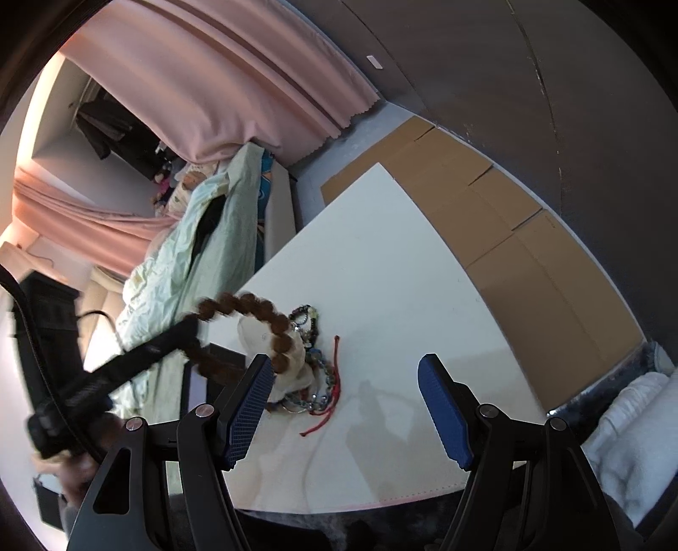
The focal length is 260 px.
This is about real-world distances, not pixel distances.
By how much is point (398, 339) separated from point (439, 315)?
0.04 m

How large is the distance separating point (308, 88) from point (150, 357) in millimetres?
1632

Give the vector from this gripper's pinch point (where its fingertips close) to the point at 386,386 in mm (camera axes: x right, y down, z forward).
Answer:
(34, 38, 66)

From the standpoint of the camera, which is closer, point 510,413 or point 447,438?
point 447,438

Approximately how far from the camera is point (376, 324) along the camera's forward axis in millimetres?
228

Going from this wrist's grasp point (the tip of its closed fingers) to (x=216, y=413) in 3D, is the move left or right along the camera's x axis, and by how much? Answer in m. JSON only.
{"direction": "left", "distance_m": 0.043}

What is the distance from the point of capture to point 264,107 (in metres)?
1.23

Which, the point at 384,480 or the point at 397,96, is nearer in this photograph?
the point at 384,480

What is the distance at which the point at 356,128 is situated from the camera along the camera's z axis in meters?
1.48

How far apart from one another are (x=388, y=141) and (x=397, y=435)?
1.35m

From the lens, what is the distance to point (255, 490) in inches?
9.05

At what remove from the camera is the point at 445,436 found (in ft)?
0.25

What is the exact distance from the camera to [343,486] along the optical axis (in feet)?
0.57

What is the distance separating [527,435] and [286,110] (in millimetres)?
1743

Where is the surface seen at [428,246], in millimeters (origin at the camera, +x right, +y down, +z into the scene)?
(76, -40, 220)

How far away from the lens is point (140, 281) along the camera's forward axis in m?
1.30

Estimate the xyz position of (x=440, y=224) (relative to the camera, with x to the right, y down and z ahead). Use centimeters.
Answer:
(30.8, -21.1, 76.2)

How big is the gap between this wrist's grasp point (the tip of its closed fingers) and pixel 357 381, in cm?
9.6

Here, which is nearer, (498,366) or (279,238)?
(498,366)

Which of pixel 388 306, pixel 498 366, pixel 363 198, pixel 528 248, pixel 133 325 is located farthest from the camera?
pixel 133 325

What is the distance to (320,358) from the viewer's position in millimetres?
256

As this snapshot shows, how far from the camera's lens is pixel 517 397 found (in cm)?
12.5

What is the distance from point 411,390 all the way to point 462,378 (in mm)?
41

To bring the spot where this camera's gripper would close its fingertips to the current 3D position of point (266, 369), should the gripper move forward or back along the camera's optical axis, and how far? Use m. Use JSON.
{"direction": "back", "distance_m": 0.023}

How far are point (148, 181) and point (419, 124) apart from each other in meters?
2.62

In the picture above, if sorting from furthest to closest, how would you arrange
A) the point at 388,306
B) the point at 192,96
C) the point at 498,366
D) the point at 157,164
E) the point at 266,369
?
1. the point at 157,164
2. the point at 192,96
3. the point at 388,306
4. the point at 498,366
5. the point at 266,369

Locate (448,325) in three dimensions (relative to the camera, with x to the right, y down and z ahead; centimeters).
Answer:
(7.8, 2.5, 18.1)
